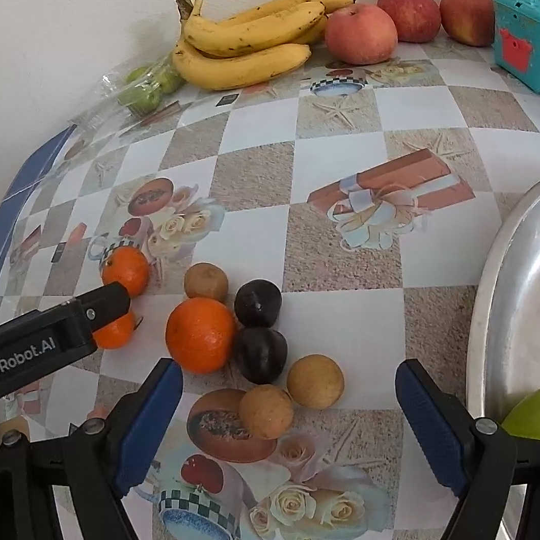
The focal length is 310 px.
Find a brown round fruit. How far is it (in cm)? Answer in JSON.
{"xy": [204, 279], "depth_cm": 17.2}
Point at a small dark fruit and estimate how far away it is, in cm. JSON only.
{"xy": [258, 302], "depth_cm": 15.6}
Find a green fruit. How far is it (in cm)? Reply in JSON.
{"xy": [538, 410], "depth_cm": 8.9}
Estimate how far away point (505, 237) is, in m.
0.118
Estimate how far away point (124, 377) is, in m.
0.186
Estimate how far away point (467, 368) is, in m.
0.103
